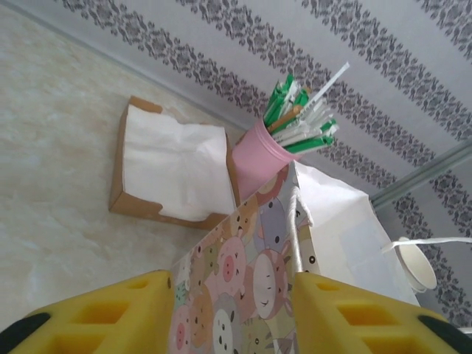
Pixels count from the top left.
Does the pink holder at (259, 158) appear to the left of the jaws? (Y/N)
N
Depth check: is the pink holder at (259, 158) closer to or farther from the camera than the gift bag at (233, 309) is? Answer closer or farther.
farther
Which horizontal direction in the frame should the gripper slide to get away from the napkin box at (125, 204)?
right
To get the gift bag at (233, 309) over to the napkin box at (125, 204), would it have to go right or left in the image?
left
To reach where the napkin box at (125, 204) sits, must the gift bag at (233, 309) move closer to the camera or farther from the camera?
farther
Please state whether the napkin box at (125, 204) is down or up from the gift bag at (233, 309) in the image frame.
up
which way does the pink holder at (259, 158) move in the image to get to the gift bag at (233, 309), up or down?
down
